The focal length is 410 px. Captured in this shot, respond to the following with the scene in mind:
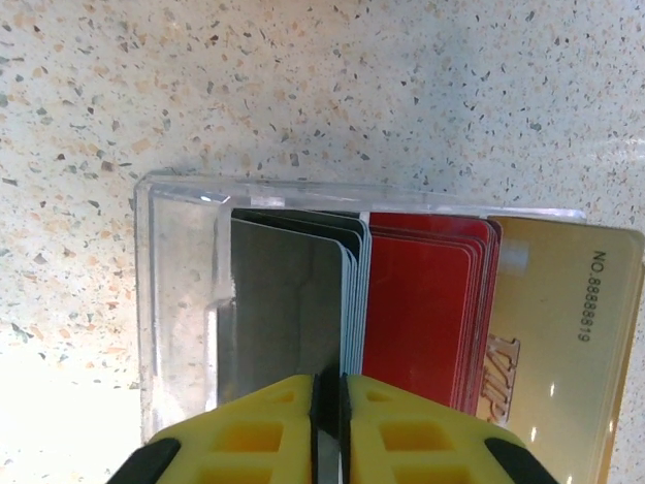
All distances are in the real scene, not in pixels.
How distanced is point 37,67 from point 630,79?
261 millimetres

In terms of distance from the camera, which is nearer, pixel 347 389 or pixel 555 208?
pixel 347 389

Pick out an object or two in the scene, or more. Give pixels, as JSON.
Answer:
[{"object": "gold card", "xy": [580, 334]}, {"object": "credit cards", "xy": [425, 314]}, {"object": "clear plastic box", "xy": [178, 303]}]

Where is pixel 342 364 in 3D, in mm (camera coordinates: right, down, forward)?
(4, 27, 87)

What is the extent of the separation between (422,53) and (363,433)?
142 millimetres

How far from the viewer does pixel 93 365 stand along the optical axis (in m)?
0.127

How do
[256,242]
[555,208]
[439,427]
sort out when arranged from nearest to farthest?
[439,427] → [256,242] → [555,208]

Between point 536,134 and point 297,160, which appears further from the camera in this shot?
point 536,134

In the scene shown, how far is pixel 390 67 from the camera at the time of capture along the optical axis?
0.151 meters

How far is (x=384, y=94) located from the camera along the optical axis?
15.2 centimetres

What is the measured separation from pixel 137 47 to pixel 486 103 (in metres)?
0.136

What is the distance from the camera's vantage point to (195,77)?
0.407 ft

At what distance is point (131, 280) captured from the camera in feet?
0.417

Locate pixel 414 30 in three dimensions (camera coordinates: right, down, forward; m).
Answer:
(0.035, -0.080, 0.152)

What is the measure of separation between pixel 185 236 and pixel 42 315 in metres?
0.047

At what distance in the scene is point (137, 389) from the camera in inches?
5.28

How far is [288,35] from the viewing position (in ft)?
0.437

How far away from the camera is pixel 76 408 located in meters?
0.127
